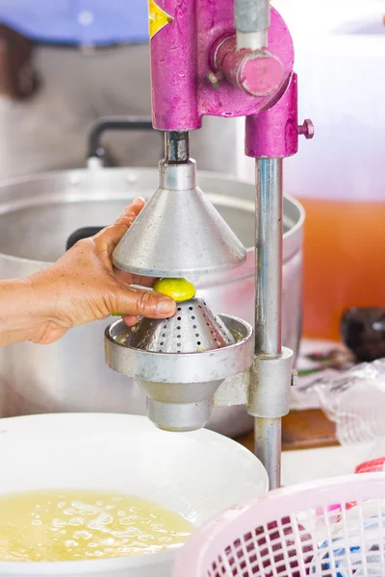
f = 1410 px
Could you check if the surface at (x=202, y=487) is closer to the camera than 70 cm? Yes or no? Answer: no
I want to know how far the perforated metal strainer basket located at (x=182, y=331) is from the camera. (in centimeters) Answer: 132.2 cm
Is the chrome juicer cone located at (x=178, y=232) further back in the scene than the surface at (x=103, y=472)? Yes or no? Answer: no
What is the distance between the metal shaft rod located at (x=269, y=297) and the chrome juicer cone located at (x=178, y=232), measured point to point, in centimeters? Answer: 15.9 cm
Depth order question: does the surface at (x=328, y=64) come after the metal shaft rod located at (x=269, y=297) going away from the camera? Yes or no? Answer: yes
